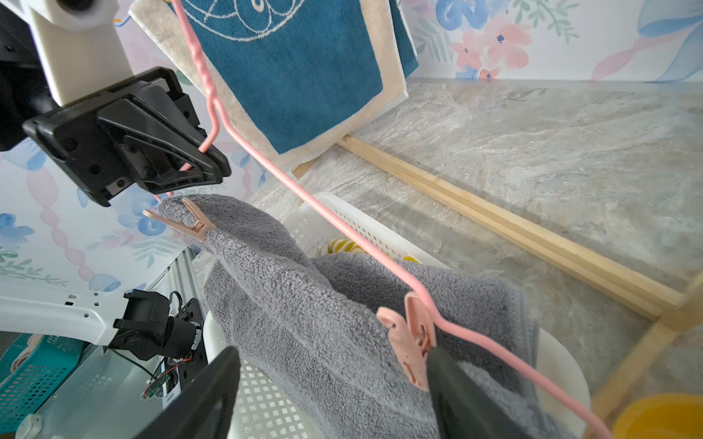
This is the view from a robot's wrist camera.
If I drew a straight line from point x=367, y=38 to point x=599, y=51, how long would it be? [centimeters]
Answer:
35.3 centimetres
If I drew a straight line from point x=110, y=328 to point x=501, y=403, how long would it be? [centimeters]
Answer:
49.4 centimetres
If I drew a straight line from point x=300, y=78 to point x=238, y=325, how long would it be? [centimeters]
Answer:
38.7 centimetres
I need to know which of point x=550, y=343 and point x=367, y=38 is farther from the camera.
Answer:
point x=367, y=38
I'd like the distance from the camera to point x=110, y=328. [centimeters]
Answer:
36.9 centimetres
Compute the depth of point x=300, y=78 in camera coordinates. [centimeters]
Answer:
43.8 centimetres
